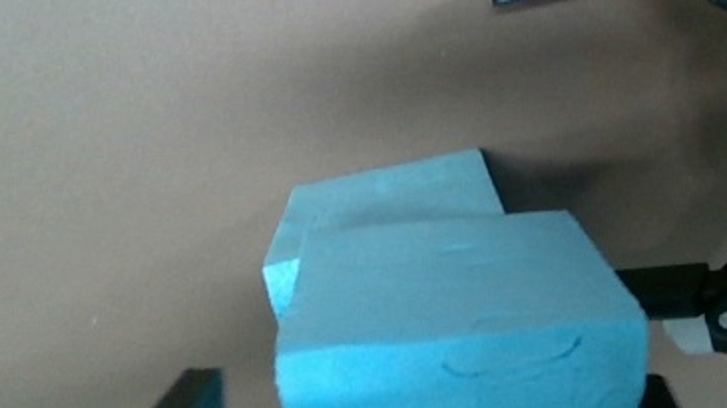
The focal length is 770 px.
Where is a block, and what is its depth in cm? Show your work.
Position in the image: (461, 355)
Opposite edges: (279, 394), (640, 394)
Size in pixels = 640 - 279 = 361 px
Actual size: about 6.0 cm
Depth = focal length * actual size / size in pixels = 770 * 6.0 / 361 = 12.8 cm
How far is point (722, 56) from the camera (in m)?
0.248
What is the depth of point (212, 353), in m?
0.245
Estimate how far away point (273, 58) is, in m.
0.230
